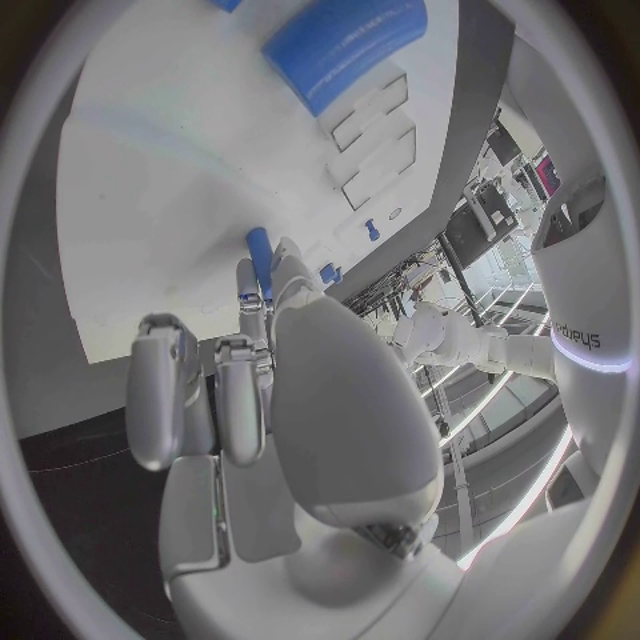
What distance is there between the spot at 212,268 and the spot at 404,150?
Options: 17.3 cm | 9.4 cm

17.3 cm

I'd like the distance from the camera to the spot at 258,155.
Options: 1.6 cm | 8.2 cm | 4.7 cm | 2.7 cm

8.2 cm

which is nearer, the spot at 254,136 or the spot at 404,150
Options: the spot at 404,150 | the spot at 254,136

the spot at 254,136

Please report the distance between the lens and the spot at 316,156.
Options: 10.1 cm | 5.3 cm

10.1 cm

